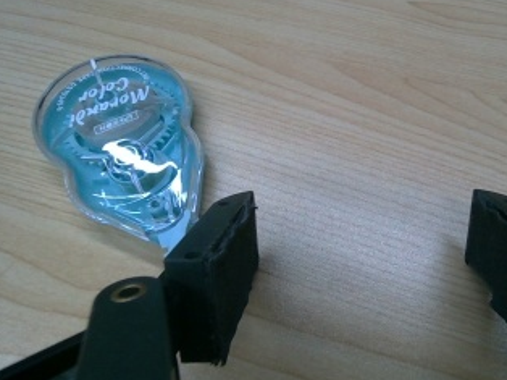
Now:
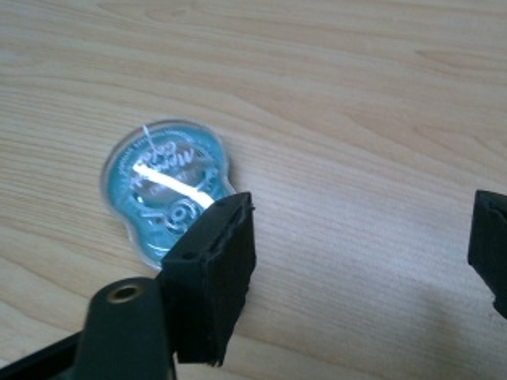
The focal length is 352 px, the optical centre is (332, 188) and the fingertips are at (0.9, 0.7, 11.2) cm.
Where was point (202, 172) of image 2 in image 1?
[160, 115]
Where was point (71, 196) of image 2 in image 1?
[4, 141]
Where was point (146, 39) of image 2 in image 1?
out of view
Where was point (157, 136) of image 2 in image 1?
[106, 71]
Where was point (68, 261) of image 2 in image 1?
out of view
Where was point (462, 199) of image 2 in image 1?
[456, 155]
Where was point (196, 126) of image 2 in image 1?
[155, 65]
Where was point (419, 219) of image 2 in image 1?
[407, 174]
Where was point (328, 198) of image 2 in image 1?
[306, 149]
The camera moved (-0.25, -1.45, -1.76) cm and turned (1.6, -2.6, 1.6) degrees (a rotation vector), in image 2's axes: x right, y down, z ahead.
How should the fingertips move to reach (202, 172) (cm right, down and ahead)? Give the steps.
In image 1: (160, 115)
Lens distortion: small
Without the rotation = (160, 115) rotated by (-1.6, 2.6, -1.6) degrees = (178, 131)
Shift in y = 131 - 172 = -41 px
Pixels from centre = 131 - 188 = -57 px
Depth = (focal length * move down - pixels from centre * move ahead) / shift = (352 * (-1.45) - (-57) * (-1.76)) / (-41) = (-510.4 - 100.32) / (-41) = -610.72 / (-41) = 14.9 cm
Right of the camera = (x - centre x) * depth / focal length = (202 - 332) * 14.9 / 352 = -5.5 cm
Down from the camera = (y - centre y) * depth / focal length = (172 - 188) * 14.9 / 352 = -0.7 cm
Offset = (right, down, depth) - fingertips = (-5.5, -0.7, 14.9) - (0.9, 0.7, 11.2) = (-6.4, -1.4, 3.7) cm
Between the fingers? no
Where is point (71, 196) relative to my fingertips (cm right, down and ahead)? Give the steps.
In image 1: (4, 141)
Lens distortion: small
Without the rotation = (4, 141) rotated by (-1.6, 2.6, -1.6) degrees = (33, 161)
Shift in x = 33 - 71 = -38 px
Pixels from centre = 33 - 332 = -299 px
Depth = (focal length * move right - pixels from centre * move ahead) / shift = (352 * (-0.25) - (-299) * (-1.76)) / (-38) = (-88 - 526.24) / (-38) = -614.24 / (-38) = 16.2 cm
Right of the camera = (x - centre x) * depth / focal length = (71 - 332) * 16.2 / 352 = -12.0 cm
Down from the camera = (y - centre y) * depth / focal length = (196 - 188) * 16.2 / 352 = 0.4 cm
Offset = (right, down, depth) - fingertips = (-12.0, 0.4, 16.2) - (0.9, 0.7, 11.2) = (-12.9, -0.3, 5.0) cm
Between the fingers? no
